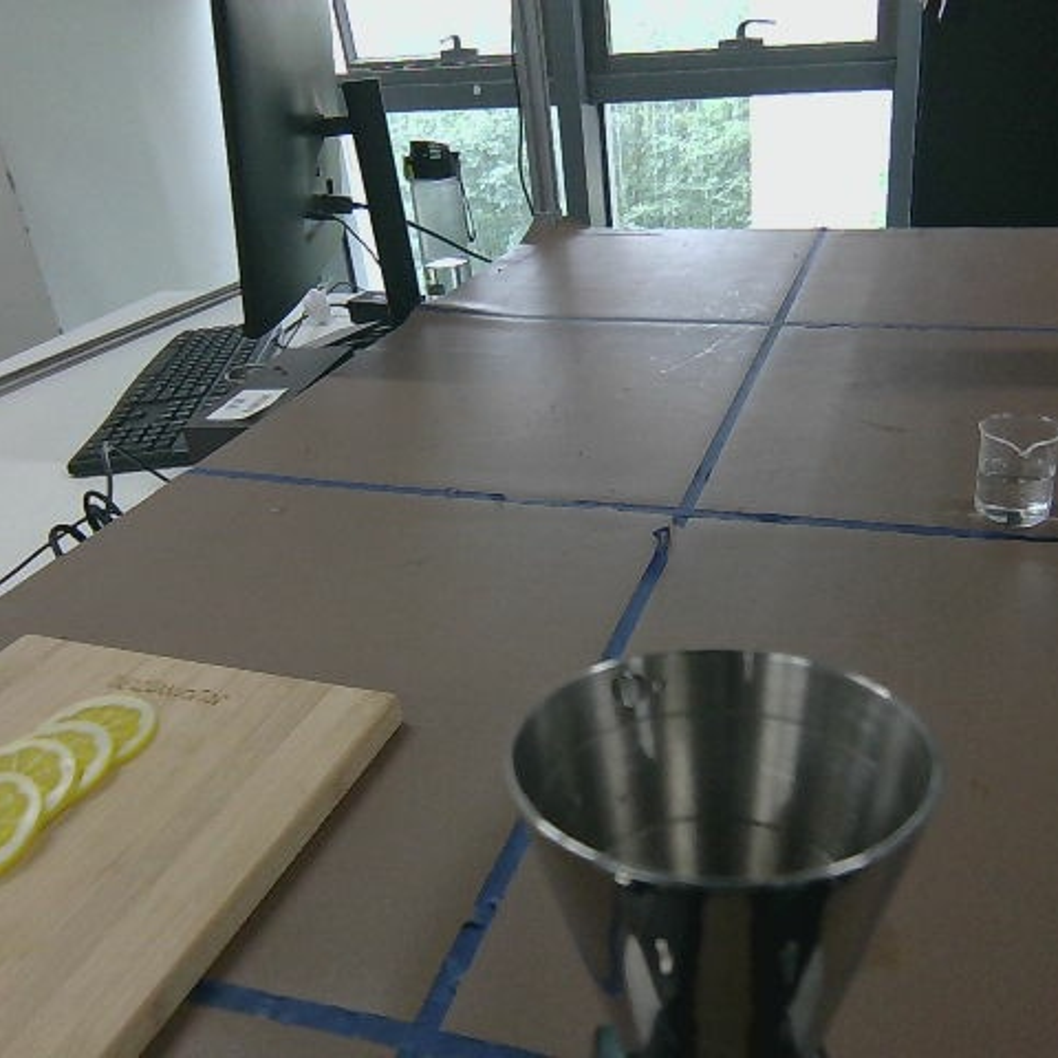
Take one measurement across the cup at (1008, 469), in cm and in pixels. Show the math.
Real size ≈ 4.5 cm
Edges: (976, 467), (1053, 472)
Size in the image = √((1053 − 976)² + (472 − 467)²) = 77 px
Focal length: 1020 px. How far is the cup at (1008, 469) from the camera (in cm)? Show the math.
Depth = focal length × real size / size in the image = 1020 × 4.5 / 77 = 59.6 cm
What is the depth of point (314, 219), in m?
1.126
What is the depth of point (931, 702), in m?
0.500
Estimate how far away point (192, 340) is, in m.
1.370
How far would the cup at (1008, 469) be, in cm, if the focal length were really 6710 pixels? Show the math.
Depth = focal length × real size / size in the image = 6710 × 4.5 / 77 = 392.1 cm
